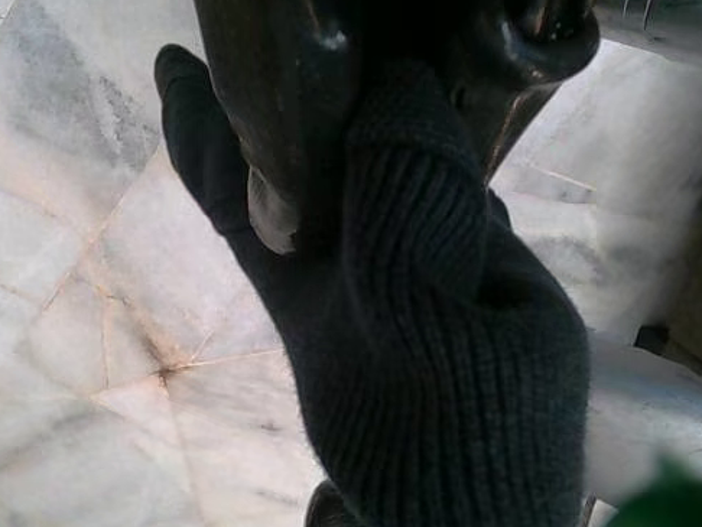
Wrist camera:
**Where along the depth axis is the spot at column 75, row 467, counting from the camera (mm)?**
Depth: 966 mm.

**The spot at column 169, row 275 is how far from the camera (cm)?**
Roughly 88 cm.

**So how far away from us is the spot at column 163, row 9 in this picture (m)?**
The camera is 0.73 m from the spot at column 163, row 9.

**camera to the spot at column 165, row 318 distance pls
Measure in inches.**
That's 36 in.

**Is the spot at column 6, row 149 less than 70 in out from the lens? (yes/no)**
yes

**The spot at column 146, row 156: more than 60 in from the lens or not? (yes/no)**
no

